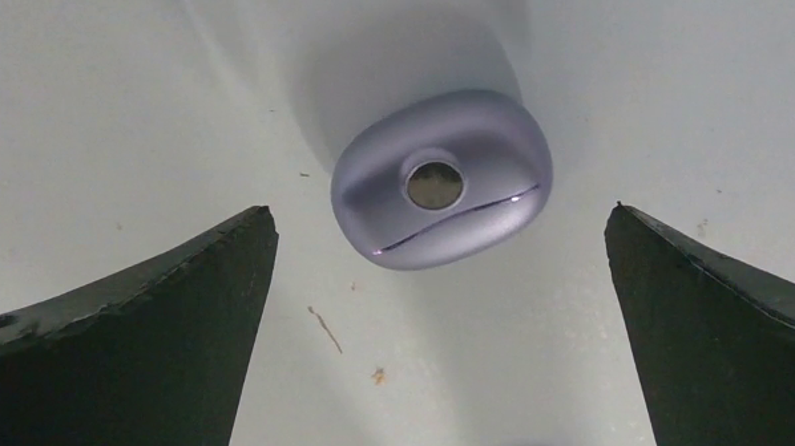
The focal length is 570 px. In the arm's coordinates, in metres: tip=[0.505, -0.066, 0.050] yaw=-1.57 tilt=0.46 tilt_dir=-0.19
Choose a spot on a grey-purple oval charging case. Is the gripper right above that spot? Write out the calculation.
Grey-purple oval charging case: at (471, 132)
Where the gripper would land: (438, 205)
Gap right in the picture ~ 0.010 m
Gap up in the picture ~ 0.018 m
Picture right, in the arm's axes = (cos(yaw), sin(yaw)) = (cos(-1.57), sin(-1.57)) = (0.001, -1.000)
Picture up, in the arm's axes = (-sin(yaw), cos(yaw)) = (1.000, 0.001)
Move = gap right * picture right + gap up * picture up = 0.010 * (0.001, -1.000) + 0.018 * (1.000, 0.001) = (0.018, -0.010) m
New position = tip + move = (0.505, -0.066) + (0.018, -0.010) = (0.523, -0.076) m
Distance to move = sqrt(0.018**2 + (-0.010)**2) = 0.021 m
Lined up (within 0.02 m)? 0.021 >= 0.02, so no
